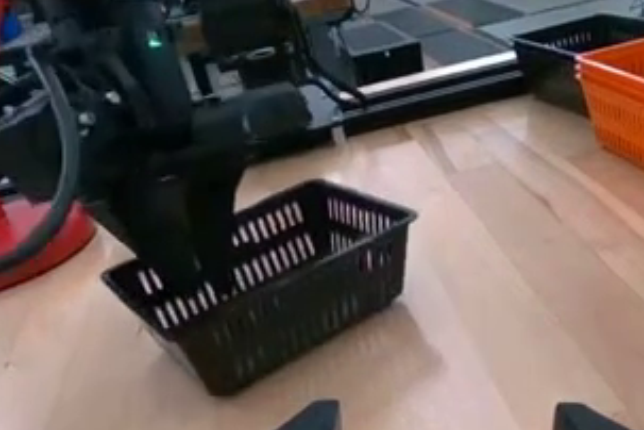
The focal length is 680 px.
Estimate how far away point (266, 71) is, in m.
0.675
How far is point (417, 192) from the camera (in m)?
0.551
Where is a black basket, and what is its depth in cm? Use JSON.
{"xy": [322, 235], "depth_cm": 46.0}
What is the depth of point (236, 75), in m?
0.724
